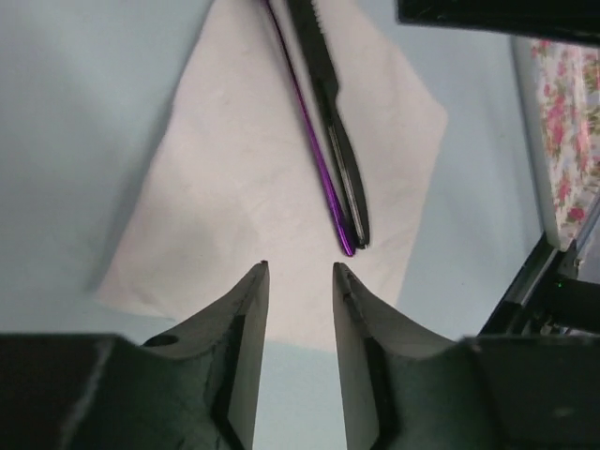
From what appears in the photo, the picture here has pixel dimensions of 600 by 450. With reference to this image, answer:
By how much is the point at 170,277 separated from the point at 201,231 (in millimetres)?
25

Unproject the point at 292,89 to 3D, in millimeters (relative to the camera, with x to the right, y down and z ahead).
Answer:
(-6, -75, 199)

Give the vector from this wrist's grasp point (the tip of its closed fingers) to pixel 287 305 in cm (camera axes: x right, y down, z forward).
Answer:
(-0.7, 2.7, 6.1)

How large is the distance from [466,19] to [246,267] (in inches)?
5.56

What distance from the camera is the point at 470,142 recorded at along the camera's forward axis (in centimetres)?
32.6

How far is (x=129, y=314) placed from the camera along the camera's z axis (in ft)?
0.516

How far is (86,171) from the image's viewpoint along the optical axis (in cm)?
14.3

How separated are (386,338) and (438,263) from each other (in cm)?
25.5

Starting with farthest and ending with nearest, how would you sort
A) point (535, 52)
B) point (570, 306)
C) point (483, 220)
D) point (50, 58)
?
point (570, 306) → point (535, 52) → point (483, 220) → point (50, 58)

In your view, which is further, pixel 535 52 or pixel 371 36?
pixel 535 52

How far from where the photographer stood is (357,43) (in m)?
0.227

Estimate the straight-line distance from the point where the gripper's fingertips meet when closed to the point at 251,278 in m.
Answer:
0.030

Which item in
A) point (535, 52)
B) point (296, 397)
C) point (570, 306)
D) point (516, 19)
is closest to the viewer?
point (516, 19)

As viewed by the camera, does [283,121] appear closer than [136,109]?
No

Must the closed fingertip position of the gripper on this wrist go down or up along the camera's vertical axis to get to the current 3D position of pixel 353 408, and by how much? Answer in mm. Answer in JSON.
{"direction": "down", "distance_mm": 21}

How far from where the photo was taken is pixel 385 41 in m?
0.243

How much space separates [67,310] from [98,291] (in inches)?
0.50

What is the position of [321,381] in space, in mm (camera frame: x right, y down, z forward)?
(11, 99, 235)

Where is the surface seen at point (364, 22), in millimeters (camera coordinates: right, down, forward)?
(38, -129, 229)

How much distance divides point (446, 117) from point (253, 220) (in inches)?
7.75

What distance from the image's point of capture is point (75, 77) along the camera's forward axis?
0.137 m

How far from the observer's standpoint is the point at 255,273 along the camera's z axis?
13.0 cm

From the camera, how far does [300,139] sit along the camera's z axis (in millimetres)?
206

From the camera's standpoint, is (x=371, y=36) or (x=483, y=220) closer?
(x=371, y=36)

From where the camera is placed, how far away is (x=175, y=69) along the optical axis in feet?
0.525

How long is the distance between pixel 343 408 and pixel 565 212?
54.2 centimetres

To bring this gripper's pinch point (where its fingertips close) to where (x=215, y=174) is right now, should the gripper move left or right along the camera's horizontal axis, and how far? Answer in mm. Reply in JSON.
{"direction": "left", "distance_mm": 40}
